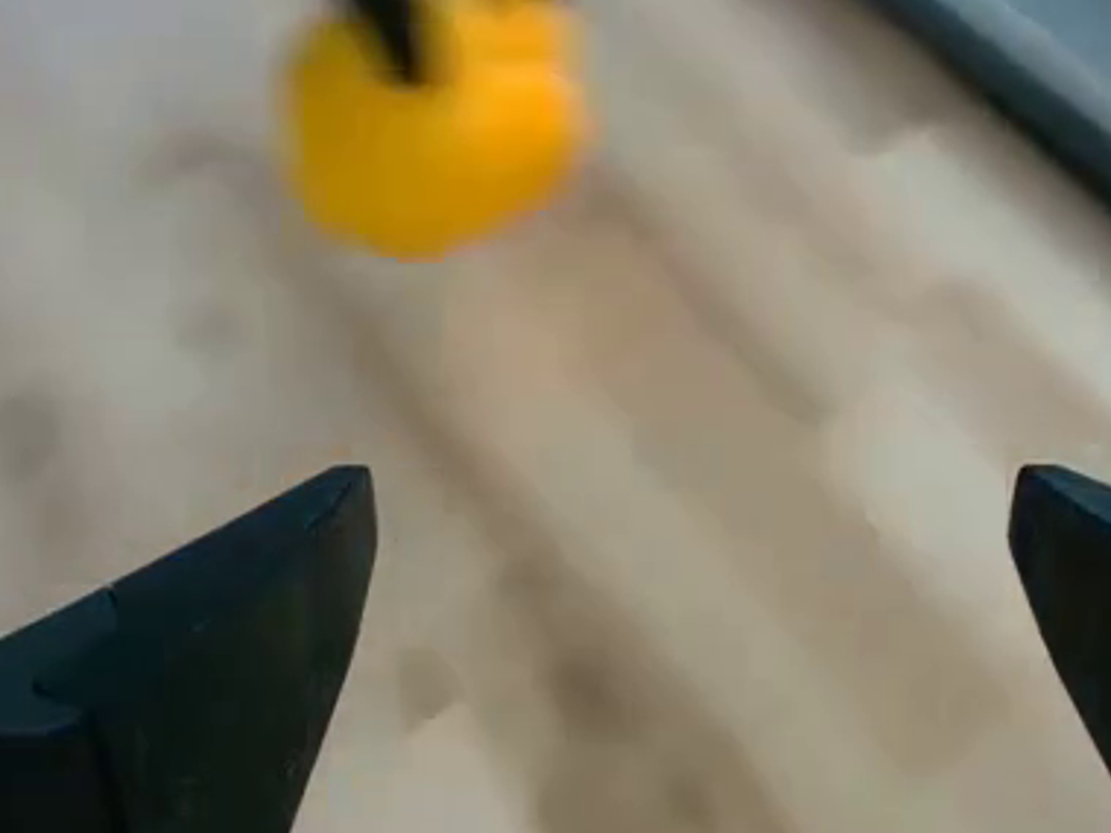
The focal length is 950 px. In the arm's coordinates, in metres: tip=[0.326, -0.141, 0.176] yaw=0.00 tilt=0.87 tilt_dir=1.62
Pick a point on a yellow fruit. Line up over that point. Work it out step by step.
Yellow fruit: pixel (434, 159)
Spot straight below the gripper: (703, 737)
Error right in the picture ≈ -0.065 m
Error up in the picture ≈ 0.127 m
Picture right, in the arm's axes = (cos(yaw), sin(yaw)) = (cos(0.00), sin(0.00)) = (1.000, 0.000)
Picture up, in the arm's axes = (-sin(yaw), cos(yaw)) = (0.000, 1.000)
Move = error right × picture right + error up × picture up = -0.065 × (1.000, 0.000) + 0.127 × (0.000, 1.000) = (-0.065, 0.127) m
Goal = tip + move = (0.326, -0.141) + (-0.065, 0.127) = (0.261, -0.014) m
Length of the move = √((-0.065)² + 0.127²) = 0.143 m
Lined up before moving (within 0.02 m)? 0.143 ≥ 0.02, so no
